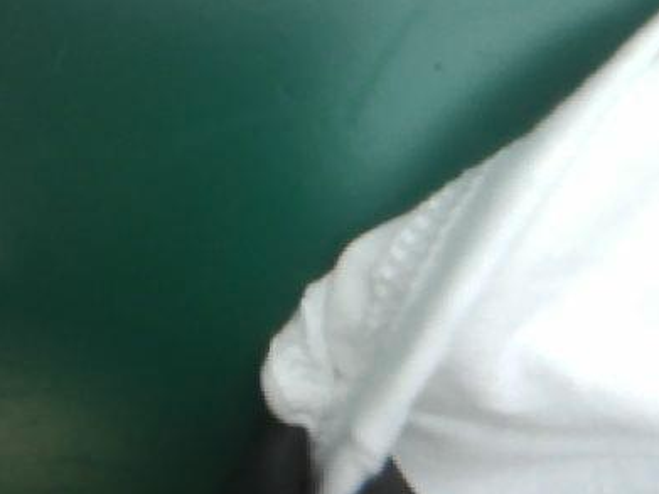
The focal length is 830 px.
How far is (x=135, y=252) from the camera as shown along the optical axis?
11.1 cm

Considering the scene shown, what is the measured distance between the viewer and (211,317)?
114 mm

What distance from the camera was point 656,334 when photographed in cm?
11.6

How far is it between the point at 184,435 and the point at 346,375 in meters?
0.025

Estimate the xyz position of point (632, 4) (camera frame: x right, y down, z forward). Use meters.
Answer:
(0.039, -0.031, 0.109)

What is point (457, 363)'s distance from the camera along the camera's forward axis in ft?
0.363

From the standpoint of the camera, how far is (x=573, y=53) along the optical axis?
0.359ft

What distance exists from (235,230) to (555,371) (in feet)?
0.153

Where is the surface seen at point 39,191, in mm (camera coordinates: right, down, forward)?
(-38, -7, 108)

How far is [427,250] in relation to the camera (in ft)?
0.366

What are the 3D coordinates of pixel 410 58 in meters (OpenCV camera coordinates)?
(0.010, -0.024, 0.107)

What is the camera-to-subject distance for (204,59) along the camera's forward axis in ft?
0.346

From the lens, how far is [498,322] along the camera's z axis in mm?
111

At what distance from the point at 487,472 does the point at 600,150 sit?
1.89 inches

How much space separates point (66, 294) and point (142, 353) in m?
0.013

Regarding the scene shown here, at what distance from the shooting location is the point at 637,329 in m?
0.115

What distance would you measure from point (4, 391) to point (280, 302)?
0.132 ft
